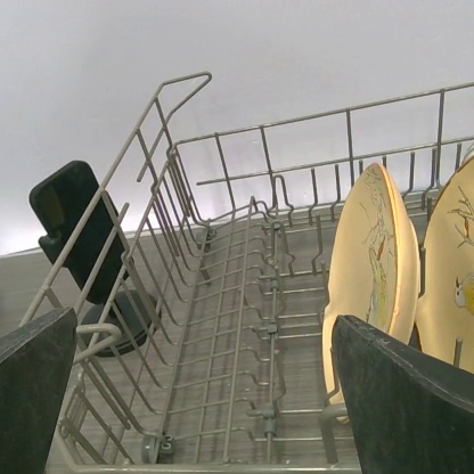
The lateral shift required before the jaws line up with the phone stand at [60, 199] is 143 mm left.
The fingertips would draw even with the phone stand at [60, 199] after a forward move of 249 mm.
